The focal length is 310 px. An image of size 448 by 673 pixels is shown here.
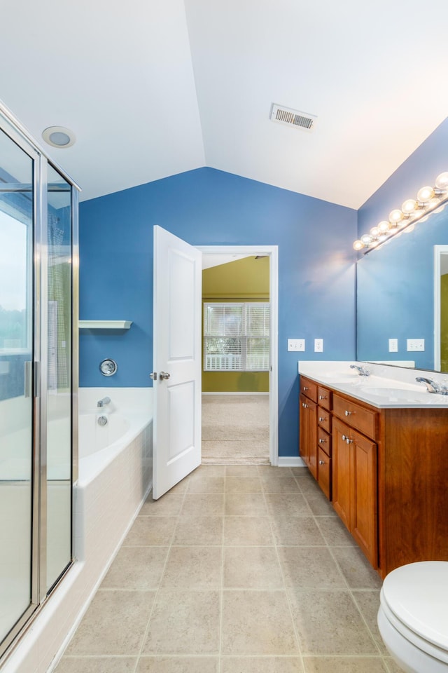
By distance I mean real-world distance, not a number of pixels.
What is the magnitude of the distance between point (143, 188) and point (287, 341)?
1942mm

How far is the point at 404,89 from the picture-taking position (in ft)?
5.48

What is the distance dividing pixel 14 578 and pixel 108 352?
1931 millimetres

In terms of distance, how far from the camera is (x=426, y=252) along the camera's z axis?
1958mm

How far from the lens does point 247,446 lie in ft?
11.0

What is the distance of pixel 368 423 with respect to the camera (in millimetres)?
1477

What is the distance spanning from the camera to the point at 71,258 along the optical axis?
1.43 metres

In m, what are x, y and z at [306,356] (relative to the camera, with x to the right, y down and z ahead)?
(0.76, 0.18, 2.87)

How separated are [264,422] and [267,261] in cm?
329

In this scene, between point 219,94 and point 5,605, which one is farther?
point 219,94

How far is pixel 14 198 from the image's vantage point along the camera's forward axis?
121 cm

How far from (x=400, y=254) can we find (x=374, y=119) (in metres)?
0.89

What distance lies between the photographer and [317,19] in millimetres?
1417

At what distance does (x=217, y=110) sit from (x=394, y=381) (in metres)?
2.29

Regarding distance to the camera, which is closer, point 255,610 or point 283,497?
point 255,610

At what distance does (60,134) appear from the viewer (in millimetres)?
2066

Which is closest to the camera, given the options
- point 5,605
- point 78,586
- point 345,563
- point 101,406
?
point 5,605

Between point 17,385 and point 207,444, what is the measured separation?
2.55 metres

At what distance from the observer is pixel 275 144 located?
2361 millimetres

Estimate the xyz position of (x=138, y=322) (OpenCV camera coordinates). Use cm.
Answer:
(-79, -13, 285)

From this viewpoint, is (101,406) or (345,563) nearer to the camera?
(345,563)

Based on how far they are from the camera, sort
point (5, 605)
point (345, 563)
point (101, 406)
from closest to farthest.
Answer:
1. point (5, 605)
2. point (345, 563)
3. point (101, 406)

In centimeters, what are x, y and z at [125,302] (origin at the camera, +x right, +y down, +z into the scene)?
(-90, -31, 285)
